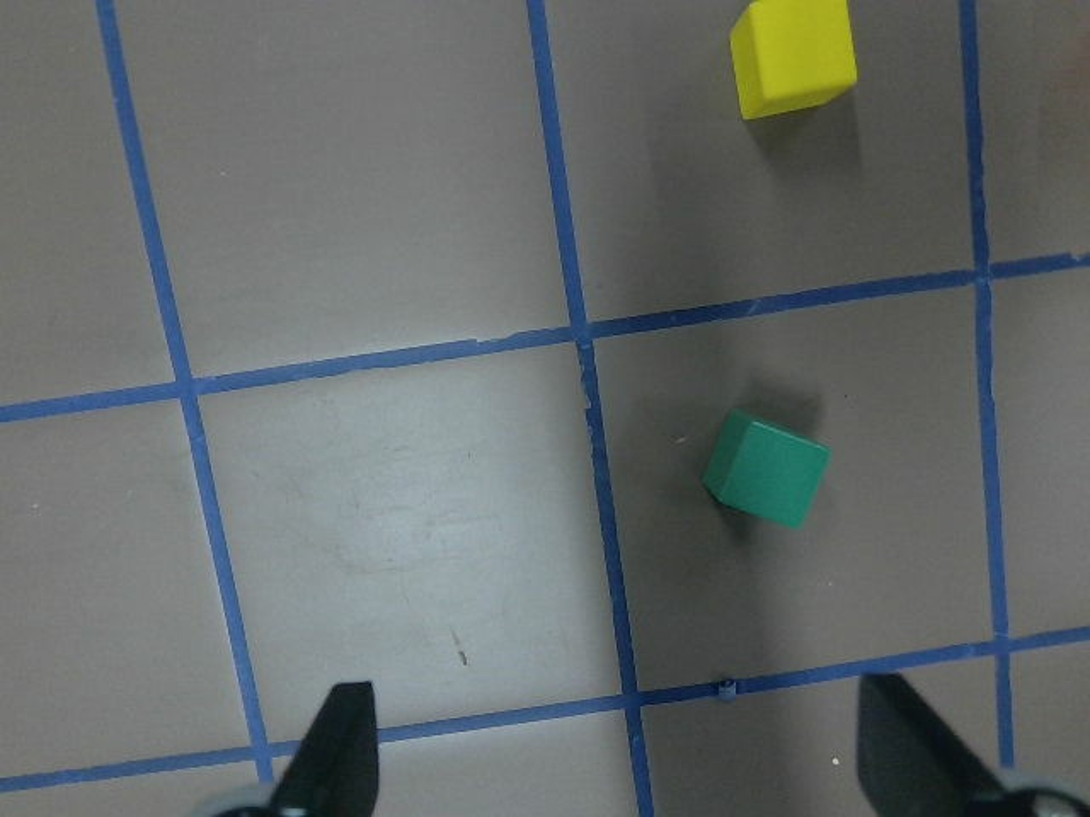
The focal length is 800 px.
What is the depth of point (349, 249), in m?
0.46
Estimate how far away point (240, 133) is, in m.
0.45
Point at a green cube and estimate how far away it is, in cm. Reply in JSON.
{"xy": [767, 468], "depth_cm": 44.2}
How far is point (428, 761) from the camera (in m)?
0.53
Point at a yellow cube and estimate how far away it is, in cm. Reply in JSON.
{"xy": [792, 50], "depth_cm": 40.8}
